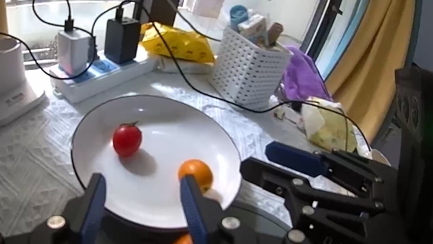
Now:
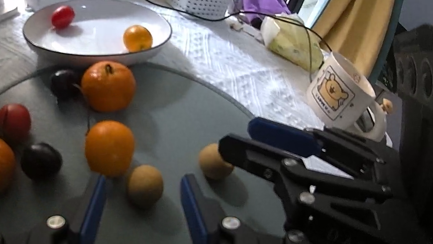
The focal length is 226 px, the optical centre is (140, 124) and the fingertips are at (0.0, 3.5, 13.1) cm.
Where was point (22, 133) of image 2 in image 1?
out of view
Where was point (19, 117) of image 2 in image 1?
out of view
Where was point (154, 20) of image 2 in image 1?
[212, 132]
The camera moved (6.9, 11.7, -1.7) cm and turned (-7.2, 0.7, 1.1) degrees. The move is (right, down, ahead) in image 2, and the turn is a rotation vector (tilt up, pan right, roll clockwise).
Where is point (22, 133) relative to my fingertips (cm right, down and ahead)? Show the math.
Same point in image 1: out of view, so can't triangulate
Estimated depth ≈ 14.6 cm
Right of the camera ≈ -8.4 cm
Down from the camera ≈ 0.7 cm
Offset = (right, down, depth) − fingertips = (-8.4, 0.7, 14.6) − (0.0, 3.5, 13.1) = (-8.4, -2.8, 1.5) cm
Between the fingers? no
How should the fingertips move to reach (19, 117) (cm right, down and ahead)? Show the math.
Same point in image 1: out of view, so can't triangulate
Estimated depth ≈ 14.3 cm
Right of the camera ≈ -8.5 cm
Down from the camera ≈ -0.5 cm
Offset = (right, down, depth) − fingertips = (-8.5, -0.5, 14.3) − (0.0, 3.5, 13.1) = (-8.5, -4.0, 1.2) cm
Between the fingers? no
